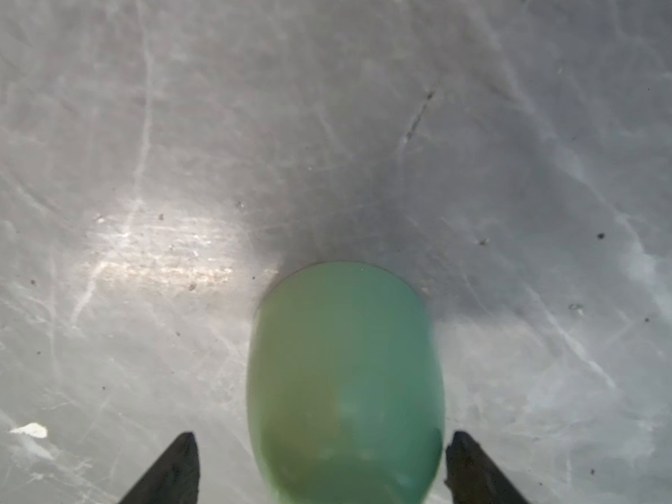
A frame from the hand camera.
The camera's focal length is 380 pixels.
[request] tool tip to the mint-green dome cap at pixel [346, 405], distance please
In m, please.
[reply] 0.017 m
